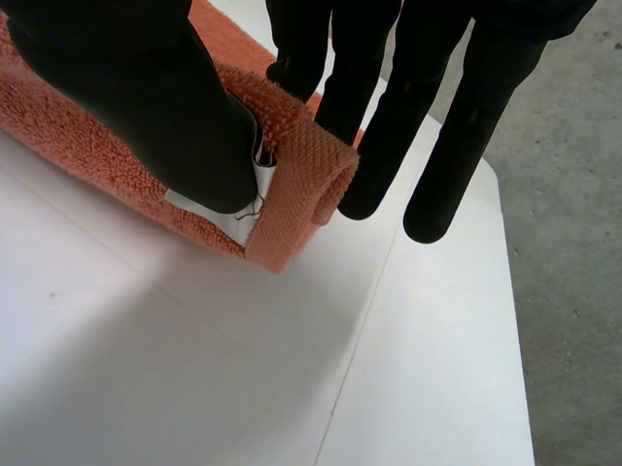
What is the depth value of the spot at (174,334)?
That's 6.3 in.

Which one is closer up, the spot at (453,227) or the spot at (570,43)?
It looks like the spot at (453,227) is nearer.

Given the spot at (388,408) and the spot at (497,348), return the one farther from the camera.
The spot at (497,348) is further.

the depth at the spot at (193,365)?
Close to 6.2 in.

In this picture, how far from the camera is the spot at (117,238)?
I'd estimate 6.8 in.

